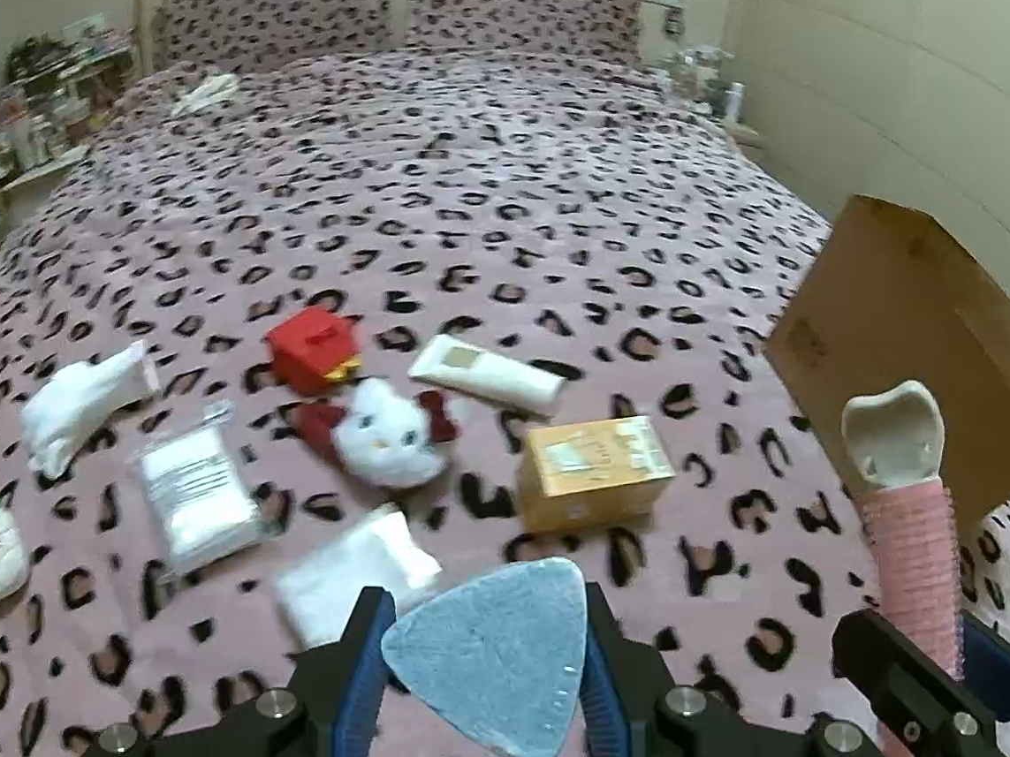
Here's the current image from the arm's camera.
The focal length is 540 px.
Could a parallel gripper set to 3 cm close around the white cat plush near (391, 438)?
no
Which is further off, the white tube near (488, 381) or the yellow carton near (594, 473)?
the white tube
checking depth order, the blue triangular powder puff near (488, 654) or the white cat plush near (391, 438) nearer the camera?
the blue triangular powder puff
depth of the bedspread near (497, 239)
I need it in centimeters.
about 52.4 cm
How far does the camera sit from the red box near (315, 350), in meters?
about 0.365 m
